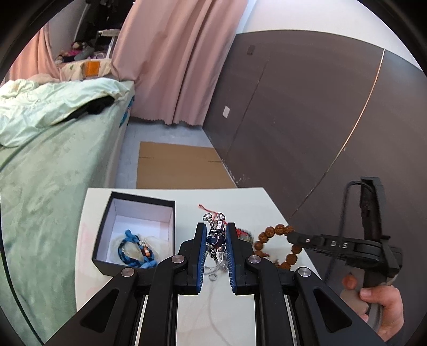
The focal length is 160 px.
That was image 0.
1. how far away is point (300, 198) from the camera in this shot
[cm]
about 70.9 centimetres
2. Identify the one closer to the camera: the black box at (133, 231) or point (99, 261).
point (99, 261)
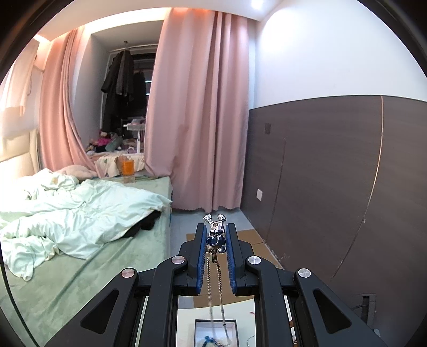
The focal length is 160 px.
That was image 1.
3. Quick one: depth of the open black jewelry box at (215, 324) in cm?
about 31.6 centimetres
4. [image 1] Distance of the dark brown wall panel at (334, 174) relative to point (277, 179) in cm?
about 54.3 centimetres
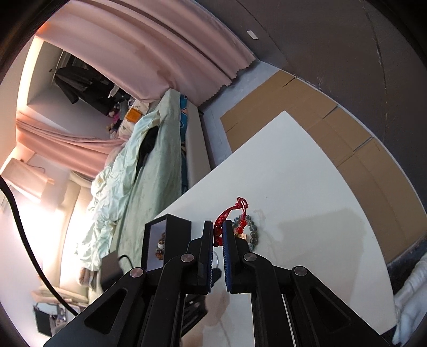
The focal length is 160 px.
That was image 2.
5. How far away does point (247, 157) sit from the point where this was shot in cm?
about 28.7 centimetres
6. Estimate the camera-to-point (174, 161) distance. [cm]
about 72.4 centimetres
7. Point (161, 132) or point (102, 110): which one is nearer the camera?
point (161, 132)
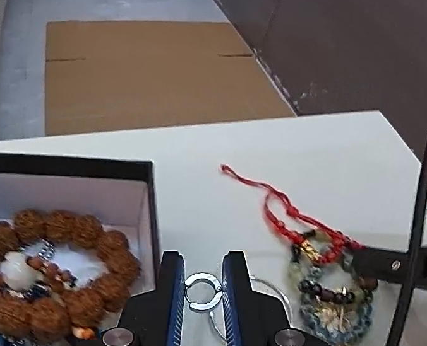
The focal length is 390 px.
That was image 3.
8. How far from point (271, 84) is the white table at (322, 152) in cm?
about 90.3 centimetres
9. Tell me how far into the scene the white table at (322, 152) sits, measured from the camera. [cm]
about 32.3 centimetres
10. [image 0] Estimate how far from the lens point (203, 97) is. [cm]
about 147.8 centimetres
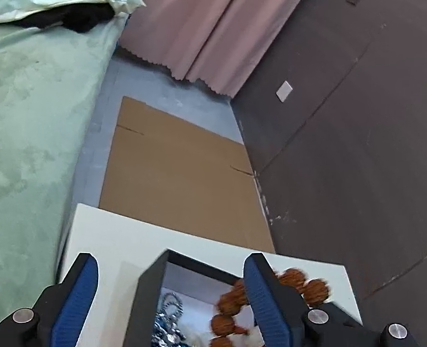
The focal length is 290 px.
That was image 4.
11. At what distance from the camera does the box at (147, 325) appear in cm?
about 18.1 centimetres
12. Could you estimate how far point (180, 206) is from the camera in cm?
about 100.8 centimetres
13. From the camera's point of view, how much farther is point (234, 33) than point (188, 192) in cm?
about 40.2 centimetres
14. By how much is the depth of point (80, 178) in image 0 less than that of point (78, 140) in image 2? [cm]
120.2 centimetres
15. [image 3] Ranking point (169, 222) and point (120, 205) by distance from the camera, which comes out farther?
point (169, 222)
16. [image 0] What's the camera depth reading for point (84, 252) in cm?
about 17.8 centimetres
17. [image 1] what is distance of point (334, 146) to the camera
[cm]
about 67.1 centimetres
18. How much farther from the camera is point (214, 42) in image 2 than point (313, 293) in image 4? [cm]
88.1 centimetres
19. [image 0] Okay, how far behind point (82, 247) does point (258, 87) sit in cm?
about 78.0 centimetres
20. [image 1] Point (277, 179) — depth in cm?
about 121.7 centimetres
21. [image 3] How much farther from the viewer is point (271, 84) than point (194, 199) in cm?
about 92.1 centimetres
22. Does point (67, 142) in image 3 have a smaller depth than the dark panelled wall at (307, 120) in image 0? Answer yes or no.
yes
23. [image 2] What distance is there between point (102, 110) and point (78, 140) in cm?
about 55.0 centimetres
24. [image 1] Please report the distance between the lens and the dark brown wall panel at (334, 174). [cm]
about 68.8 centimetres
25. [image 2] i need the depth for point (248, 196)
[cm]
about 25.6 centimetres
